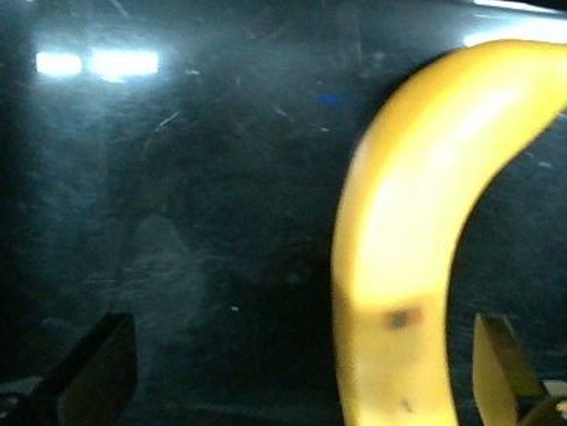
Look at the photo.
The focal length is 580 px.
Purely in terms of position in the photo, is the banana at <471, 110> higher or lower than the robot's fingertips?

higher

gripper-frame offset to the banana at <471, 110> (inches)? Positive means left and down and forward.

(-1.9, -2.6, 0.3)

